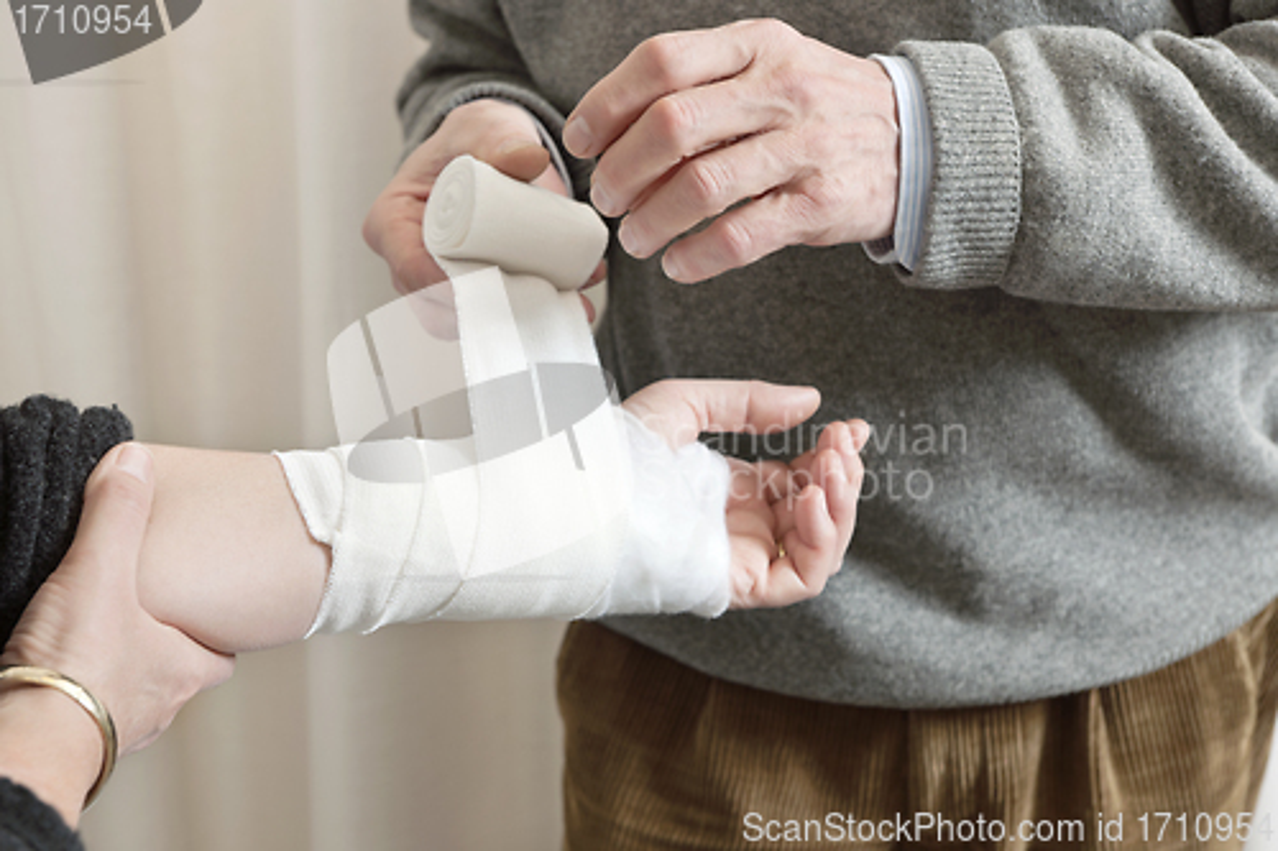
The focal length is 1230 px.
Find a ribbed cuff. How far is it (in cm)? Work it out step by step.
Pixel: (967, 167)
Endpoints: (964, 44), (972, 287)
Span in pixels = √((972 − 964)² + (287 − 44)²) = 243 px
Actual span ≈ 10.0 cm
Depth = focal length × actual span / span in pixels = 1230 × 10.0 / 243 = 50.6 cm
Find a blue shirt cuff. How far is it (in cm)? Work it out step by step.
Pixel: (908, 167)
Endpoints: (906, 267), (911, 62)
Span in pixels = √((911 − 906)² + (267 − 62)²) = 205 px
Actual span ≈ 8.5 cm
Depth = focal length × actual span / span in pixels = 1230 × 8.5 / 205 = 51.0 cm
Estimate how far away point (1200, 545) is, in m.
0.645
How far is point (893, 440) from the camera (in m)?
0.631
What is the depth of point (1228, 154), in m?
0.511
